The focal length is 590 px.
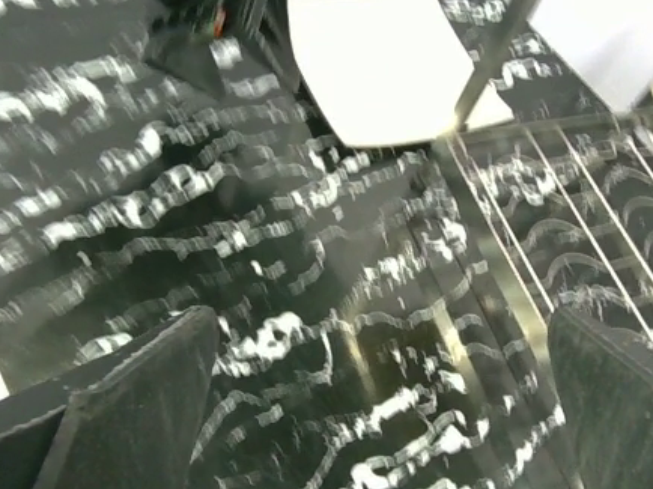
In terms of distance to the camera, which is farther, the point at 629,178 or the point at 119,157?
the point at 629,178

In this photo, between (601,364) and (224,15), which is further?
(224,15)

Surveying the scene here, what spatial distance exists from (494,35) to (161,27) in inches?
10.38

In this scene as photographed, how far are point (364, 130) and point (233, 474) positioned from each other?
1.088 ft

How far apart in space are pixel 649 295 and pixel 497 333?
0.181m

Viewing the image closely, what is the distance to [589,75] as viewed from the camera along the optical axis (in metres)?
0.727

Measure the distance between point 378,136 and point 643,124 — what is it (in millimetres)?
305

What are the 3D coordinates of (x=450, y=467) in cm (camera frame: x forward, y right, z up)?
(44.4, 9.5, -17.1)

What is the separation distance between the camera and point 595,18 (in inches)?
27.08

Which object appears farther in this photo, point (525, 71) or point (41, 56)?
point (525, 71)

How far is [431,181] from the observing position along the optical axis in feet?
1.938

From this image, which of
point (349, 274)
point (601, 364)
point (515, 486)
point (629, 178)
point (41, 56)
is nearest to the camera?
point (601, 364)

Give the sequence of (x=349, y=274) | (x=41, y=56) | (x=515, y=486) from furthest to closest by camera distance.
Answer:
(x=41, y=56), (x=349, y=274), (x=515, y=486)

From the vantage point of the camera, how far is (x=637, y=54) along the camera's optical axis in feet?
2.159

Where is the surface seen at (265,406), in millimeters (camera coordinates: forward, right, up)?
(445, -45, -121)

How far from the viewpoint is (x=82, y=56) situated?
0.587 meters

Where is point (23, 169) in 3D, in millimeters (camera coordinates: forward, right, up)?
(512, -249, 62)

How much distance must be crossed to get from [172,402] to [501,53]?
15.65 inches

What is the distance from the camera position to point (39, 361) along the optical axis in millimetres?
435

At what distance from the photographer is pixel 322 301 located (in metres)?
0.498

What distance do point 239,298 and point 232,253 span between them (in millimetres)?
42

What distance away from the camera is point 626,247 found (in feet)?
1.936

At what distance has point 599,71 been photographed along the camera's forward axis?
0.711m
